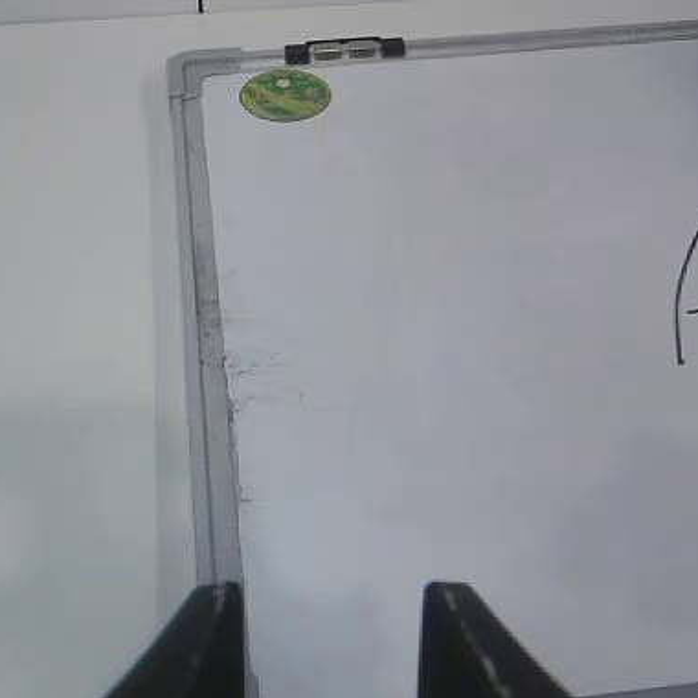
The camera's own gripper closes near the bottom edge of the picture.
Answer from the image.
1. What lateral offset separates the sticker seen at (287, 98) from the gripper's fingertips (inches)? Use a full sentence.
The TCP must translate sideways to align with the sticker seen at (287, 98), by 0.8 in to the left.
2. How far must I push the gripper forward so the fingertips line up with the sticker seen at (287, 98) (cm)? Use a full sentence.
Projected onto the approach axis, the distance from the fingertips to the sticker seen at (287, 98) comes to 43.9 cm.
